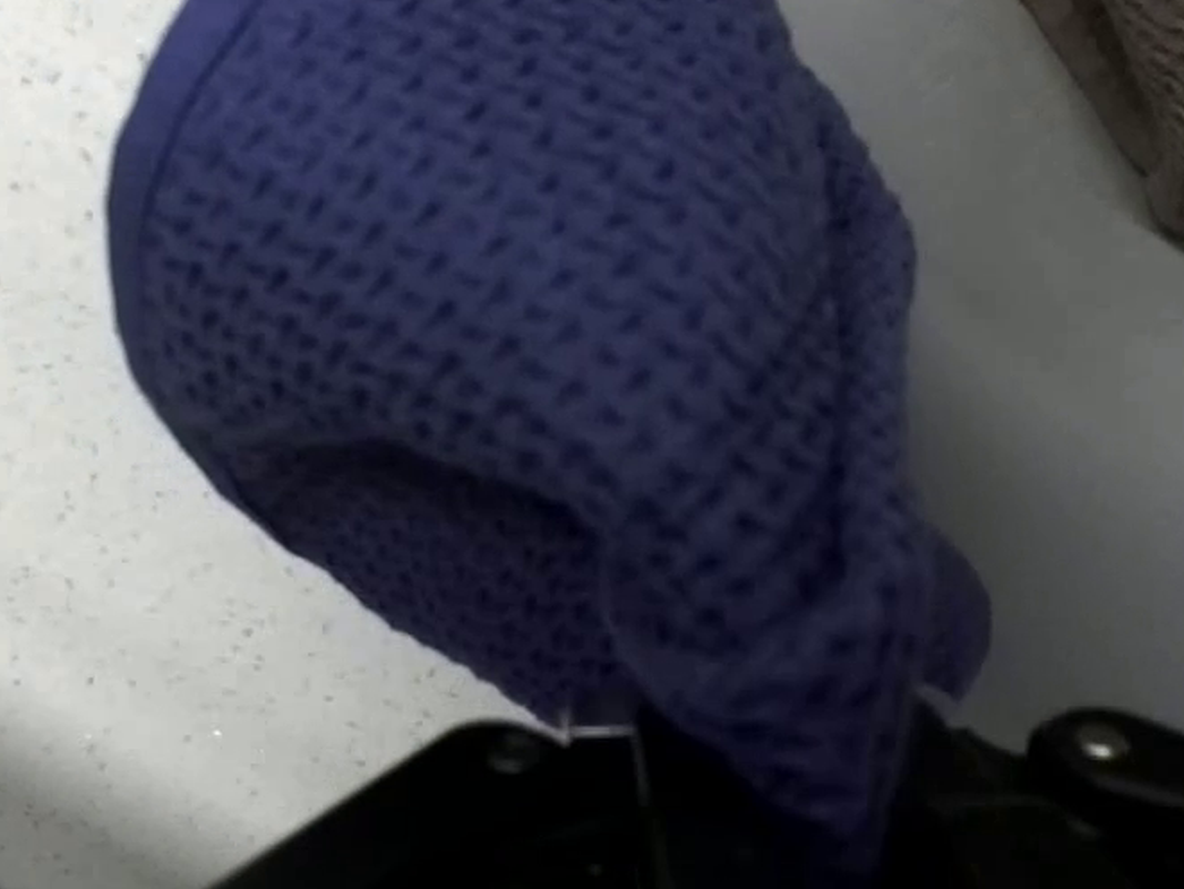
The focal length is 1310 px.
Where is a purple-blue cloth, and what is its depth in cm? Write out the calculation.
Position in the image: (484, 194)
Opposite edges: (176, 18), (909, 478)
Apparent span = √((909 - 176)² + (478 - 18)²) = 865 px
Real span ≈ 7.9 cm
Distance from the camera = focal length · real span / apparent span = 1310 · 7.9 / 865 = 12.0 cm
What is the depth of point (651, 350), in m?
0.108
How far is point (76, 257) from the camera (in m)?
0.349
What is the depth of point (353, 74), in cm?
11.5
